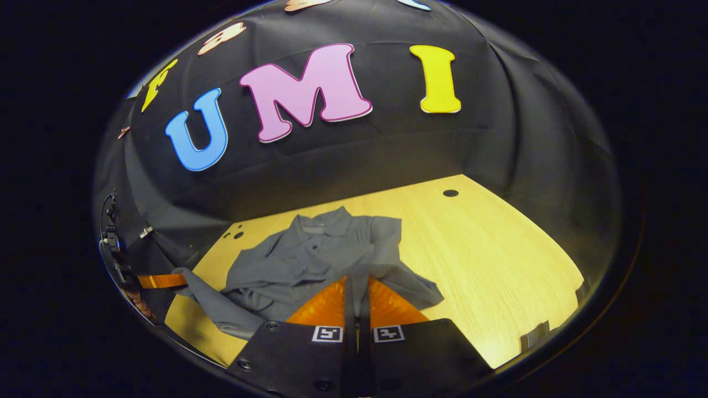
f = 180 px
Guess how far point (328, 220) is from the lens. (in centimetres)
Maybe 53.9 centimetres.
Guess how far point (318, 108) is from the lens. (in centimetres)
Maybe 41.9 centimetres.
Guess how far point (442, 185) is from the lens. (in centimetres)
Maybe 58.4 centimetres.
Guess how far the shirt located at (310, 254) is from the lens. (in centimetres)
Maybe 41.4 centimetres.
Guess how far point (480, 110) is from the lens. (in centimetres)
Maybe 43.3 centimetres.
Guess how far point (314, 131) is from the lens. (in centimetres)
Maybe 46.7 centimetres.
